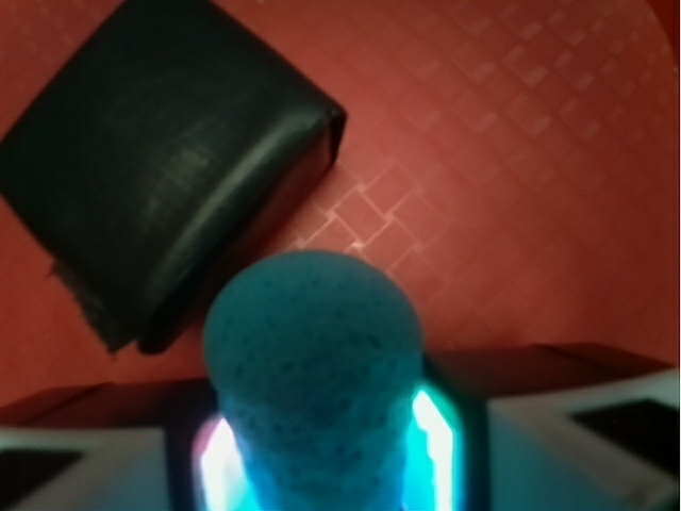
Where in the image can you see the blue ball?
(310,362)

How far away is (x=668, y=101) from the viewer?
0.085 m

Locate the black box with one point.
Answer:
[161, 159]
